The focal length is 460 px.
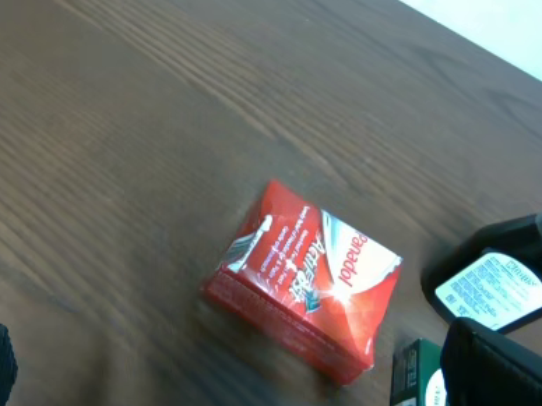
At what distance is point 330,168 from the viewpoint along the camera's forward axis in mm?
330

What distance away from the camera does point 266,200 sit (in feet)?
0.809

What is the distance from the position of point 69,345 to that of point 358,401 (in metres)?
0.142

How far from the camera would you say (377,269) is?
246mm

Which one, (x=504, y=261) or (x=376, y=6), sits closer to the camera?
(x=504, y=261)

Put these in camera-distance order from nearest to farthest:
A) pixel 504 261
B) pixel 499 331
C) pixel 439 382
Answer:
pixel 439 382
pixel 504 261
pixel 499 331

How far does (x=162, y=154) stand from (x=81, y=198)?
61 mm

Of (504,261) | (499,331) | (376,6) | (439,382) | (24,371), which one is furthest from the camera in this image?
(376,6)

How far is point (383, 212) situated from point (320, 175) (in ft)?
0.163

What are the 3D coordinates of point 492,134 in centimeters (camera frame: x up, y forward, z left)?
(6.4, 44.2, -20.2)

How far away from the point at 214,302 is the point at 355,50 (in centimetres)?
31.2

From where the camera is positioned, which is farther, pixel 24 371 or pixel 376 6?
pixel 376 6

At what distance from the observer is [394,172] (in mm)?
354

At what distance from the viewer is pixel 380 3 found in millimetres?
535

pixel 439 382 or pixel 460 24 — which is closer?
pixel 439 382

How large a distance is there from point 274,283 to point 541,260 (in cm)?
13.0

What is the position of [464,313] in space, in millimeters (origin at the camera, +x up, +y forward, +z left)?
(-63, 277, -109)

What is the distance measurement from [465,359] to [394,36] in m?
0.463

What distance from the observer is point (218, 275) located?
0.725 ft

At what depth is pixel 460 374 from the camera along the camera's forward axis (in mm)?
95

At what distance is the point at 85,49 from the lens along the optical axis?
1.014ft

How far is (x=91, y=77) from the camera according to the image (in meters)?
0.295

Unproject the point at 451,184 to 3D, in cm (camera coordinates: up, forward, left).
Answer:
(1.5, 37.3, -13.9)
